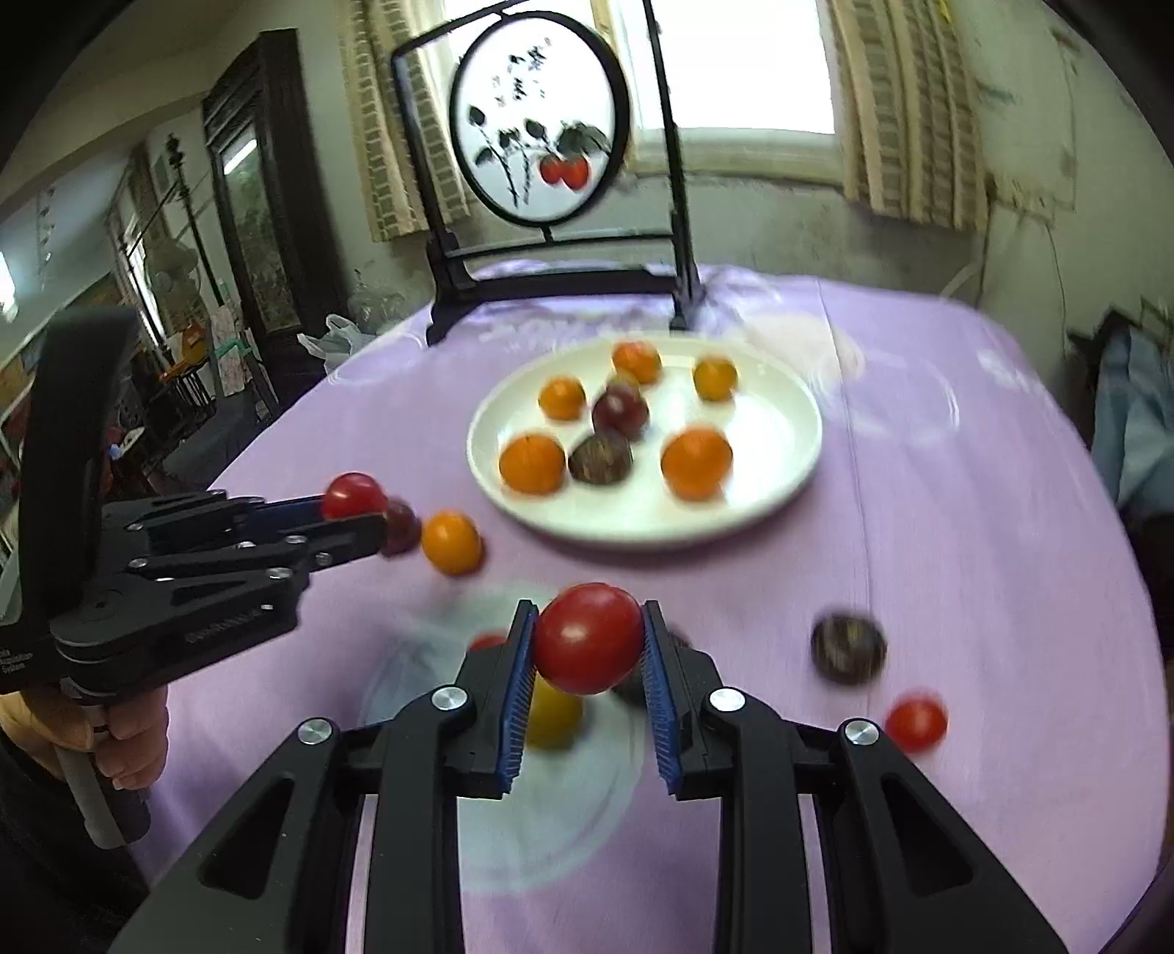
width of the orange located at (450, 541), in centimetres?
Roughly 3.6 centimetres
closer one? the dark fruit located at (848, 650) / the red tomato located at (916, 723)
The red tomato
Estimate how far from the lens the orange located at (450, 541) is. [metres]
Roughly 0.258 metres
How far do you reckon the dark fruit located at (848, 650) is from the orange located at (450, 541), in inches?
Roughly 8.8 inches
